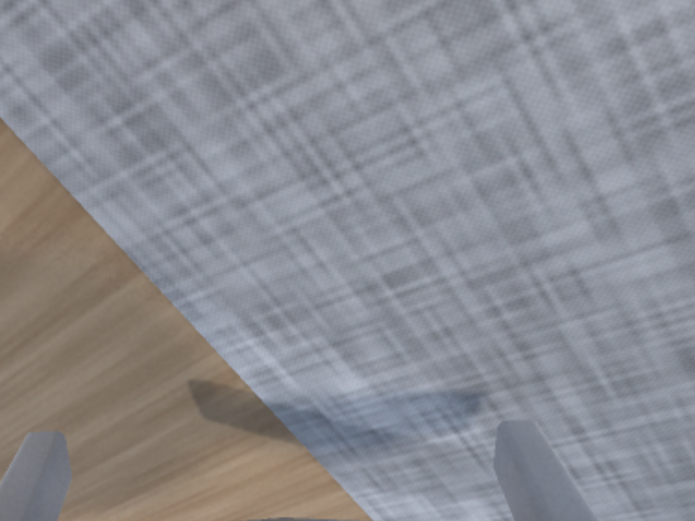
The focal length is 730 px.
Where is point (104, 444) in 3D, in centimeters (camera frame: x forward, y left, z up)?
(16.1, 5.4, -4.1)

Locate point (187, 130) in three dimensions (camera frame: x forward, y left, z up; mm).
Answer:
(104, 24, 19)

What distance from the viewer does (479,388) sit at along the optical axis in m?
0.135

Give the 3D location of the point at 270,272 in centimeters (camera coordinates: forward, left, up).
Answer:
(12.2, 1.3, -0.2)

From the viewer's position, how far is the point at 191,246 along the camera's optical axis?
0.391ft

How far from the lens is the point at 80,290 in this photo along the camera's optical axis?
0.130 metres

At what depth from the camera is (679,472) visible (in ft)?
0.475

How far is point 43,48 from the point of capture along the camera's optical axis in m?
0.097

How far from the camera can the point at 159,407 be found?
150 millimetres

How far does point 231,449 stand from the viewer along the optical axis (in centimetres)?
15.7

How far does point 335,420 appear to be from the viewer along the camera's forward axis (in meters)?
0.145

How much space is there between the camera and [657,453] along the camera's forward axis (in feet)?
0.466
